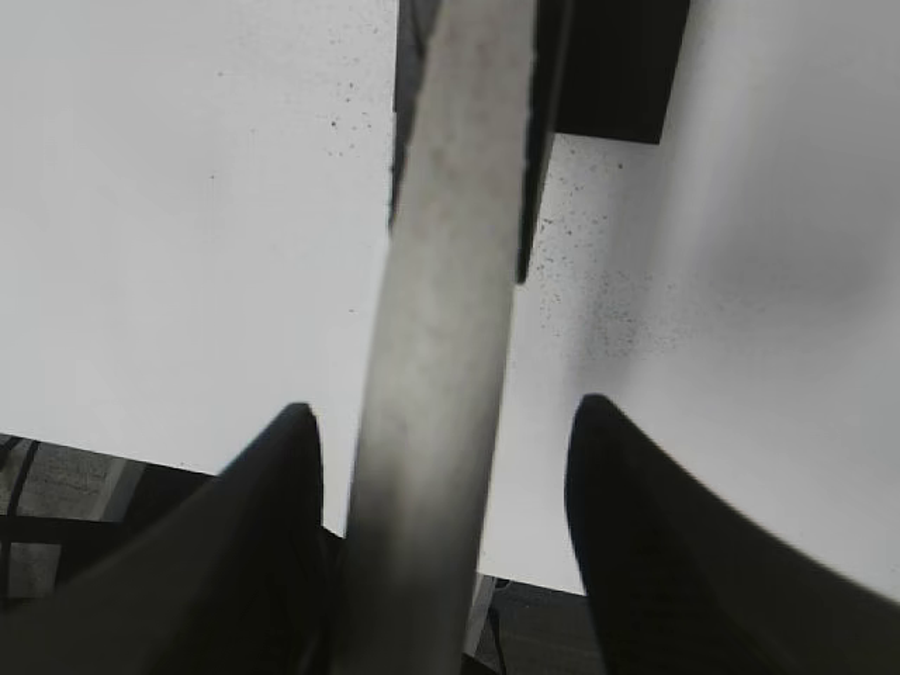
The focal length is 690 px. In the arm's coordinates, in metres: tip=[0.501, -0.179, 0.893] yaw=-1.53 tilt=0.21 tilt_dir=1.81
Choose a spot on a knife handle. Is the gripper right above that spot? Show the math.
Knife handle: at (443, 283)
Where the gripper would land: (446, 456)
Offset right in the picture ≈ 0.005 m
Offset up in the picture ≈ 0.046 m
Picture right, in the arm's axes = (cos(yaw), sin(yaw)) = (cos(-1.53), sin(-1.53)) = (0.041, -0.999)
Picture up, in the arm's axes = (-sin(yaw), cos(yaw)) = (0.999, 0.041)
Move = offset right * picture right + offset up * picture up = 0.005 * (0.041, -0.999) + 0.046 * (0.999, 0.041) = (0.046, -0.003) m
Goal = tip + move = (0.501, -0.179) + (0.046, -0.003) = (0.547, -0.182) m
Distance to move = sqrt(0.046^2 + (-0.003)^2) = 0.046 m
Lined up (within 0.02 m)? 0.046 >= 0.02, so no
